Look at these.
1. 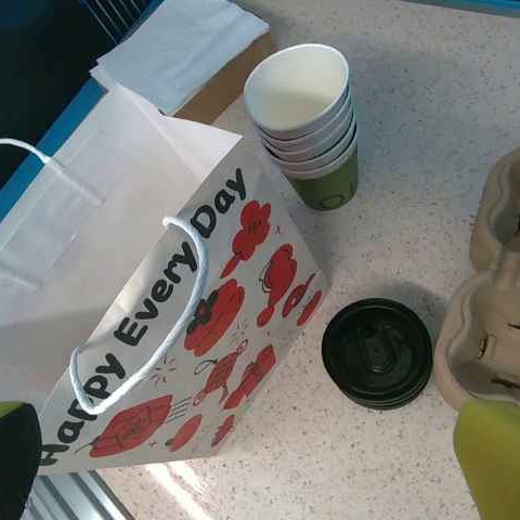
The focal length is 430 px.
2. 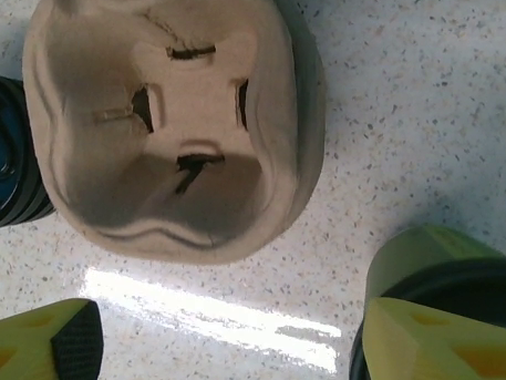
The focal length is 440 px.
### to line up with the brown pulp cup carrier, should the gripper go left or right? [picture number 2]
Left.

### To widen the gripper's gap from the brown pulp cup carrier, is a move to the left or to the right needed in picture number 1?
Left.

